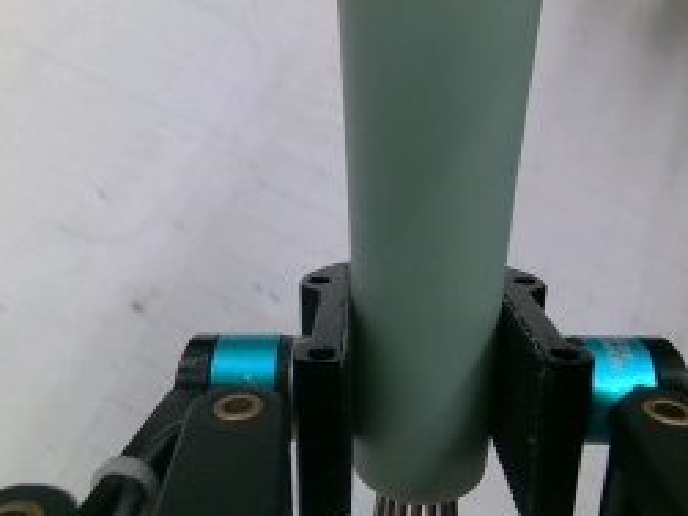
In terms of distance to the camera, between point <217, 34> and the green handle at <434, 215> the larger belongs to point <217, 34>.
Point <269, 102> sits 31 cm from the camera.
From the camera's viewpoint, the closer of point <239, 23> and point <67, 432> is point <67, 432>.
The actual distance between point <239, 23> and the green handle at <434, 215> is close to 30 cm.
